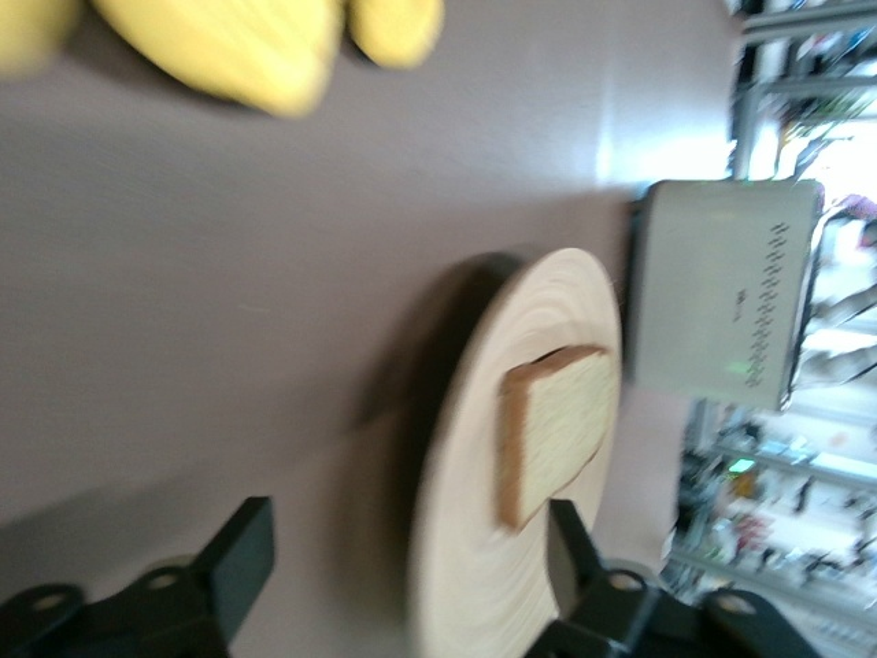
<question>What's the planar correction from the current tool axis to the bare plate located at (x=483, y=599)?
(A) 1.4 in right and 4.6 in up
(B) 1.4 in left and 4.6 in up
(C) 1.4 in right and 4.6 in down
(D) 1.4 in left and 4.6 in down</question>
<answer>C</answer>
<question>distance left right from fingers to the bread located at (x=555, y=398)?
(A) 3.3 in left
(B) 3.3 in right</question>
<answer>B</answer>
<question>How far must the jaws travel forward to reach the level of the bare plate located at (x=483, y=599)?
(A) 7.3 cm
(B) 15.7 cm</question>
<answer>B</answer>
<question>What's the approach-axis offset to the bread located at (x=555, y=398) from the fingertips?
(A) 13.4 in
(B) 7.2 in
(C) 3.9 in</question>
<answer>B</answer>
